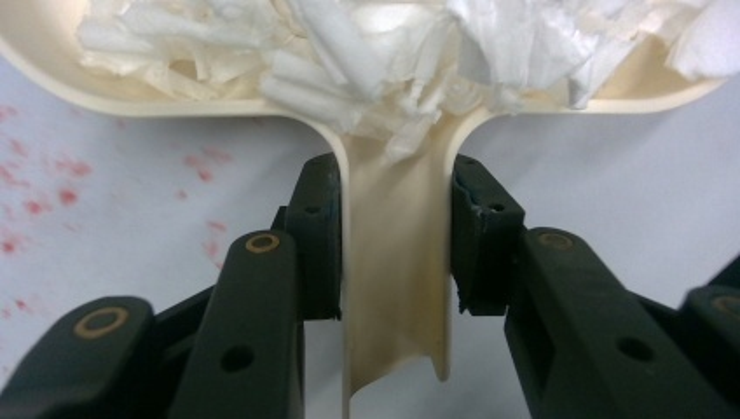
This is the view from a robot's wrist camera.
Which sits in front relative to the camera, pixel 602,70 or pixel 568,171?
pixel 602,70
Which sits in front relative to the camera, pixel 709,164 or pixel 318,37?
pixel 318,37
Which sits in front relative to the camera, pixel 493,364 or pixel 428,301?
pixel 428,301
How far into the scene is the cream handle @ 393,262, counting from the camera in centimeters? No need to be exact. Say it as you would aloud.
ten centimetres
what depth is pixel 589,100 at
Answer in centimeters. No need to be exact. Say it as you would aloud.
eight centimetres
